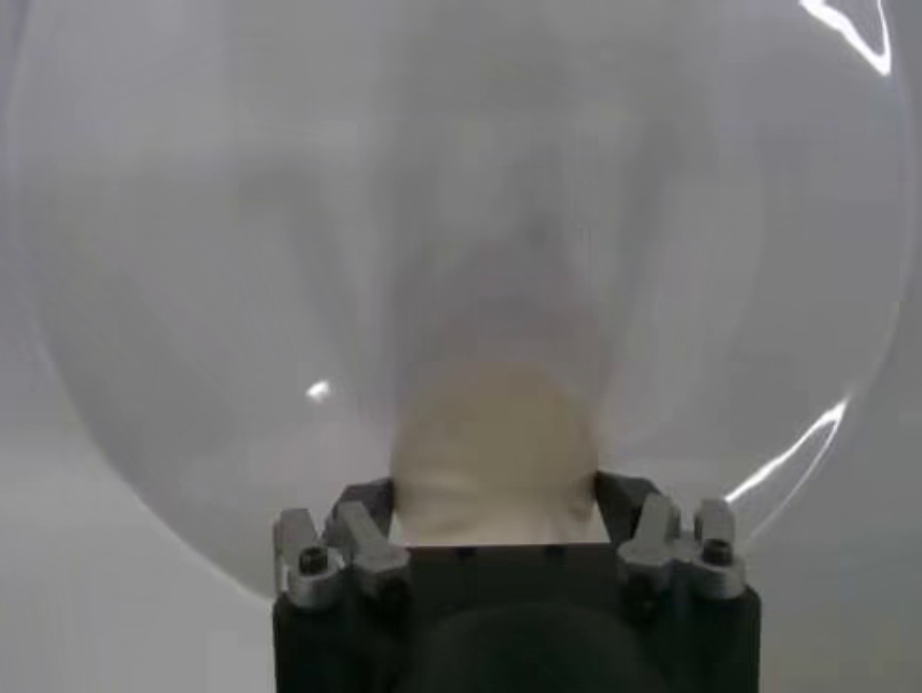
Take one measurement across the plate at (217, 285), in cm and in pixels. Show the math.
True span ≈ 32.7 cm
Edge pixels: (32, 297), (902, 297)
Span in pixels = 902 - 32 = 870 px
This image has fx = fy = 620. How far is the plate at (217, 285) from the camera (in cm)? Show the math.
Depth = focal length · true span / span in pixels = 620 · 32.7 / 870 = 23.3 cm
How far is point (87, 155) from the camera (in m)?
0.202
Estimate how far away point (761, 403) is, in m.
0.258
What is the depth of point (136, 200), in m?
0.210
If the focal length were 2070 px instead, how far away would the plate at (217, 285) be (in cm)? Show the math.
Depth = focal length · true span / span in pixels = 2070 · 32.7 / 870 = 77.8 cm
